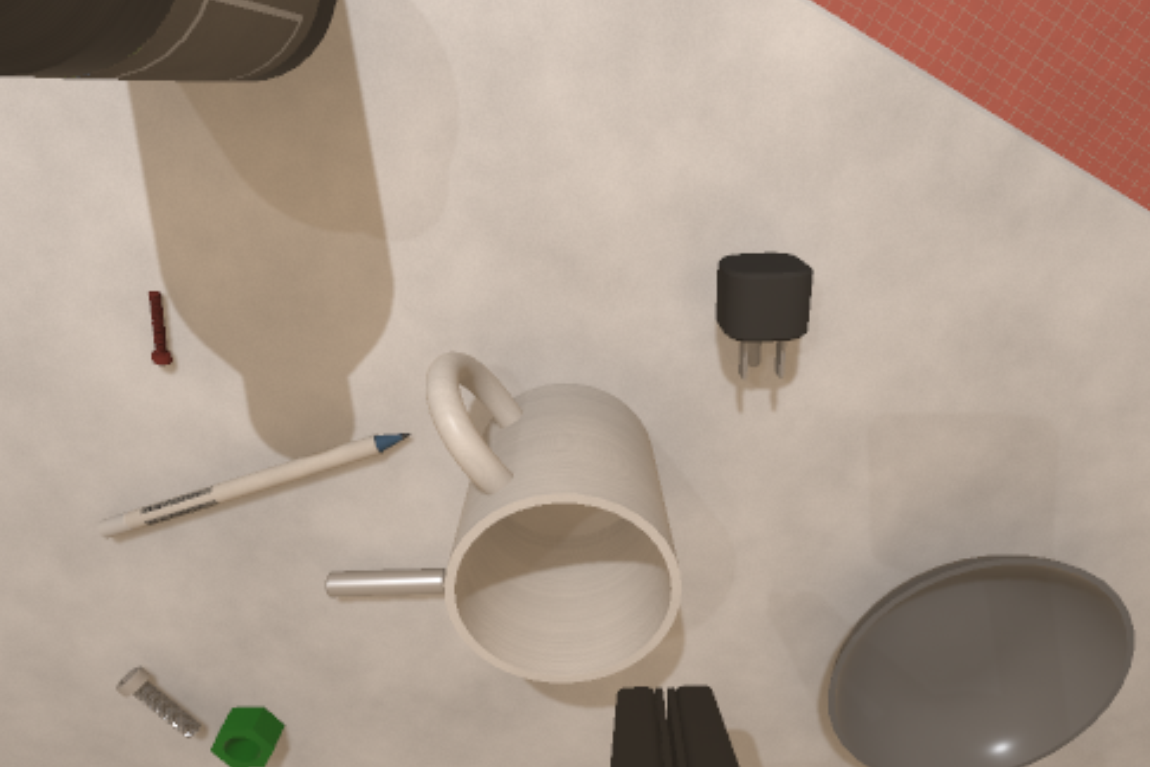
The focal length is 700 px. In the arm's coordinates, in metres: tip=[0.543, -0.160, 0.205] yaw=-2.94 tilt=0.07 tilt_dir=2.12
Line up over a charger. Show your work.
Charger: pixel (763, 304)
Going straight down, the gripper lands at: (615, 378)
Gap right in the picture: about 0.045 m
Gap up in the picture: about 0.036 m
Picture right, in the arm's axes = (cos(yaw), sin(yaw)) = (cos(-2.94), sin(-2.94)) = (-0.980, -0.200)
Picture up, in the arm's axes = (-sin(yaw), cos(yaw)) = (0.200, -0.980)
Move = gap right * picture right + gap up * picture up = 0.045 * (-0.980, -0.200) + 0.036 * (0.200, -0.980) = (-0.037, -0.044) m
Target = tip + move = (0.543, -0.160) + (-0.037, -0.044) = (0.506, -0.204) m
Distance to move = sqrt((-0.037)^2 + (-0.044)^2) = 0.057 m
Already lined up (within 0.02 m)? 0.057 >= 0.02, so no
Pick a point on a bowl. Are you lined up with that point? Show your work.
Bowl: pixel (978, 668)
Going straight down, the gripper lands at: (615, 378)
Gap right in the picture: about 0.170 m
Gap up in the picture: about -0.153 m
Picture right, in the arm's axes = (cos(yaw), sin(yaw)) = (cos(-2.94), sin(-2.94)) = (-0.980, -0.200)
Picture up, in the arm's axes = (-sin(yaw), cos(yaw)) = (0.200, -0.980)
Move = gap right * picture right + gap up * picture up = 0.170 * (-0.980, -0.200) + (-0.153) * (0.200, -0.980) = (-0.197, 0.116) m
Target = tip + move = (0.543, -0.160) + (-0.197, 0.116) = (0.346, -0.044) m
Distance to move = sqrt((-0.197)^2 + 0.116^2) = 0.229 m
Lined up (within 0.02 m)? 0.229 >= 0.02, so no
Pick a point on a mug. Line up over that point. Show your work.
Mug: pixel (554, 559)
Going straight down, the gripper lands at: (615, 378)
Gap right in the picture: about -0.026 m
Gap up in the picture: about -0.068 m
Picture right, in the arm's axes = (cos(yaw), sin(yaw)) = (cos(-2.94), sin(-2.94)) = (-0.980, -0.200)
Picture up, in the arm's axes = (-sin(yaw), cos(yaw)) = (0.200, -0.980)
Move = gap right * picture right + gap up * picture up = -0.026 * (-0.980, -0.200) + (-0.068) * (0.200, -0.980) = (0.012, 0.072) m
Target = tip + move = (0.543, -0.160) + (0.012, 0.072) = (0.555, -0.088) m
Distance to move = sqrt(0.012^2 + 0.072^2) = 0.073 m
Already lined up (within 0.02 m)? 0.073 >= 0.02, so no
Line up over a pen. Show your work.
Pen: pixel (249, 484)
Going straight down, the gripper lands at: (615, 378)
Gap right in the picture: about -0.142 m
Gap up in the picture: about -0.036 m
Picture right, in the arm's axes = (cos(yaw), sin(yaw)) = (cos(-2.94), sin(-2.94)) = (-0.980, -0.200)
Picture up, in the arm's axes = (-sin(yaw), cos(yaw)) = (0.200, -0.980)
Move = gap right * picture right + gap up * picture up = -0.142 * (-0.980, -0.200) + (-0.036) * (0.200, -0.980) = (0.132, 0.064) m
Target = tip + move = (0.543, -0.160) + (0.132, 0.064) = (0.675, -0.096) m
Distance to move = sqrt(0.132^2 + 0.064^2) = 0.147 m
Already lined up (within 0.02 m)? 0.147 >= 0.02, so no
